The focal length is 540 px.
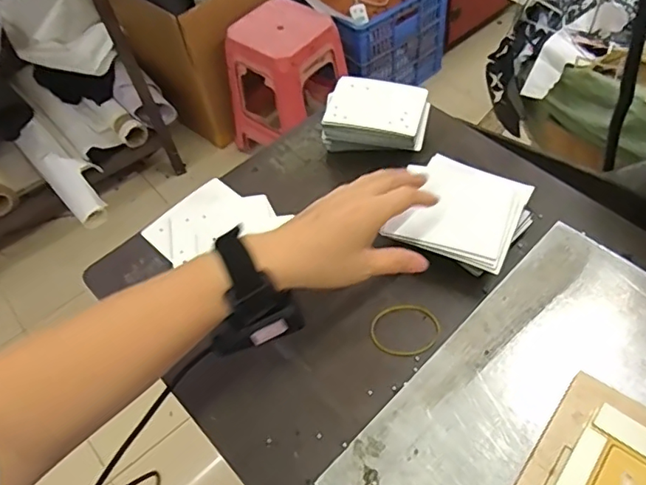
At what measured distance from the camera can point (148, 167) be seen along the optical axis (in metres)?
1.959

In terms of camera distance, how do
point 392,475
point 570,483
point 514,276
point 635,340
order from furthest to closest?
point 514,276 > point 635,340 > point 392,475 > point 570,483

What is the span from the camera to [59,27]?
78.48 inches

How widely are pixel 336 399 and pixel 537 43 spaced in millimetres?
958

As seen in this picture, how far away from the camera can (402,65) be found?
6.836 ft

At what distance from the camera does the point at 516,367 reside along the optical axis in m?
0.419

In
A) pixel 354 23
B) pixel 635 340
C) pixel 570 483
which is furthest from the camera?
pixel 354 23

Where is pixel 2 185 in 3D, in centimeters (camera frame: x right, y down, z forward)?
(-96.9, -17.2, 169.1)

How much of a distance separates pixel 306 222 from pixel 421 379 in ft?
0.508

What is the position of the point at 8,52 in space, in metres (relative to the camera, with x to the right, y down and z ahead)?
(-1.086, -0.659, 1.935)

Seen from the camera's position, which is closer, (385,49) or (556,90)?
(556,90)

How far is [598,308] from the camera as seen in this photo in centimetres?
44.1

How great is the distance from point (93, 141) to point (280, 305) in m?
1.604

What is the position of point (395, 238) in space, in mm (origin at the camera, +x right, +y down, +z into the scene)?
(68, -4, 499)

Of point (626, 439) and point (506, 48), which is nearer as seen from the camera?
point (626, 439)

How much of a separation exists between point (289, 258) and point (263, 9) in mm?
1567

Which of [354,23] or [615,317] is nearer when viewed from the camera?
[615,317]

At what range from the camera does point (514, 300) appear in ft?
1.487

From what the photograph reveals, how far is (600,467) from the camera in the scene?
0.346 metres

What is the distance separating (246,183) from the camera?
2.025ft

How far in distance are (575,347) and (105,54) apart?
182.8 cm

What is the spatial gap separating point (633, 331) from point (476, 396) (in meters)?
0.144

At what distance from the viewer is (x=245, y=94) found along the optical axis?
187.8cm
